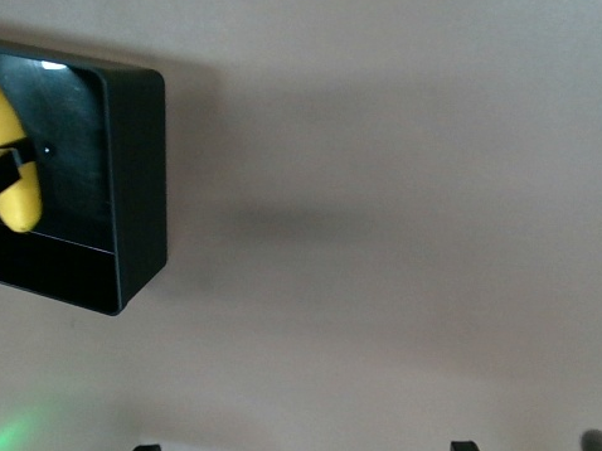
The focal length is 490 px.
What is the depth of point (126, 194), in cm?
44.6
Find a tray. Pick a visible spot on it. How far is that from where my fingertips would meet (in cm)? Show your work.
Where the fingertips would meet: at (307, 450), depth ≈ 16.4 cm
Tray: at (141, 171), depth ≈ 46.8 cm
Forward = object depth - fingertip depth = 46.8 - 16.4 = 30.4 cm
Right of the fingertips ≈ -18.0 cm
Down from the fingertips ≈ -15.7 cm
Total distance = √(forward² + right² + down²) = √(30.4² + (-18.0)² + (-15.7)²) = 38.7 cm
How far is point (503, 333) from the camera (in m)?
0.510
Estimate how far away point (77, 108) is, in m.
0.508
